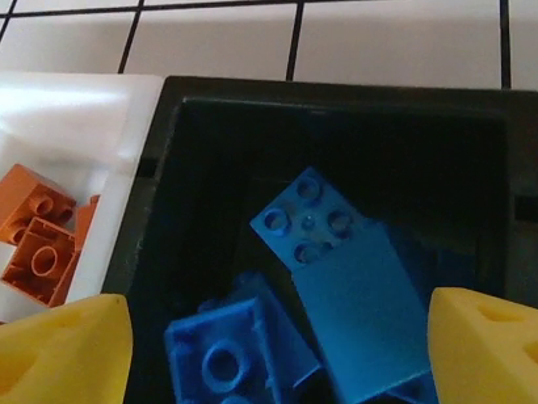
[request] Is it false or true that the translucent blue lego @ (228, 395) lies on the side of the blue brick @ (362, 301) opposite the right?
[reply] true
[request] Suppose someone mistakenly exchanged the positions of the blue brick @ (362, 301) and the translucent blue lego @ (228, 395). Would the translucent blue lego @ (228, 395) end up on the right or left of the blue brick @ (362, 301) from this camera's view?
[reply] right
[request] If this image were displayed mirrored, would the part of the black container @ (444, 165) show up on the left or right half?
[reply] left
